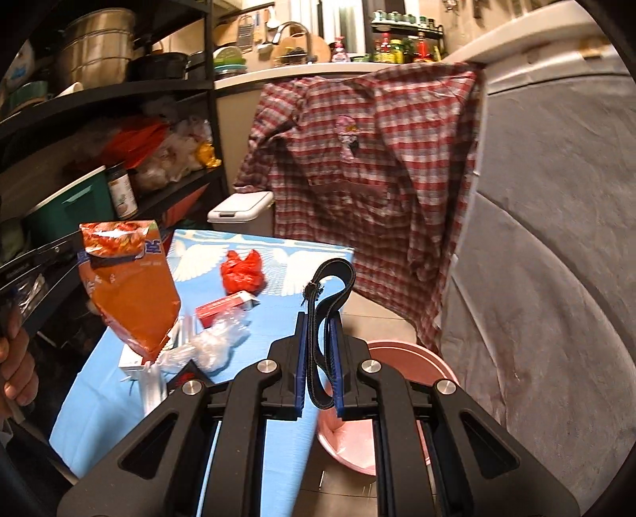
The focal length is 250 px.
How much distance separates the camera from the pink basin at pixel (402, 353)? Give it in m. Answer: approximately 0.417 m
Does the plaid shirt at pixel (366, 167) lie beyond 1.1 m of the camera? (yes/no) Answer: no
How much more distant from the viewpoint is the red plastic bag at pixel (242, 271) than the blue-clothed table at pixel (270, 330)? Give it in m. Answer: approximately 0.066 m
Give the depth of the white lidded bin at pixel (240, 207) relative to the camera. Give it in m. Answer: approximately 0.809 m
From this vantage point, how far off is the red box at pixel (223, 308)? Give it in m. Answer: approximately 0.414 m
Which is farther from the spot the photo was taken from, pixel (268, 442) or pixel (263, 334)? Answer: pixel (263, 334)
